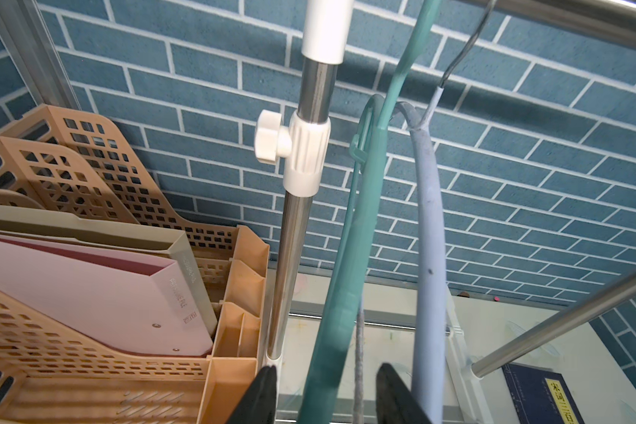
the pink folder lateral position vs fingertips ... left 18 cm
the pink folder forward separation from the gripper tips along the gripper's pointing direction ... 11 cm
